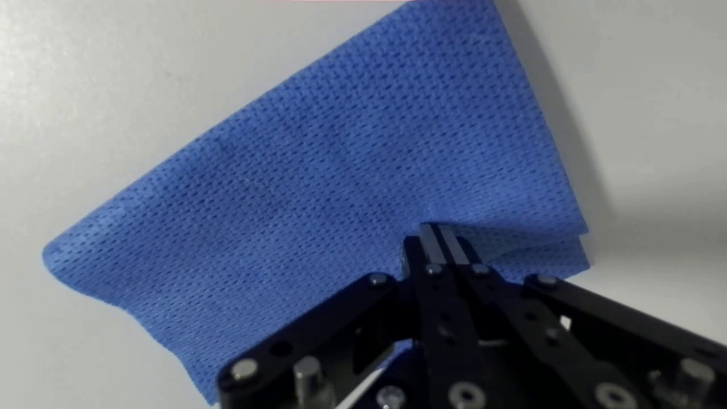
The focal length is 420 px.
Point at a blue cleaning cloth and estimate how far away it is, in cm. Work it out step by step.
Position in the image: (395, 141)
Edge pixels: (87, 294), (542, 118)
Size in the image = sqrt((542 - 87)^2 + (294 - 118)^2) = 488 px
Actual size ≈ 19.0 cm
Depth = focal length * actual size / size in the image = 420 * 19.0 / 488 = 16.4 cm
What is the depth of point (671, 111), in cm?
16.6
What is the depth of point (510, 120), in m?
0.15
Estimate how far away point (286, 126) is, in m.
0.15
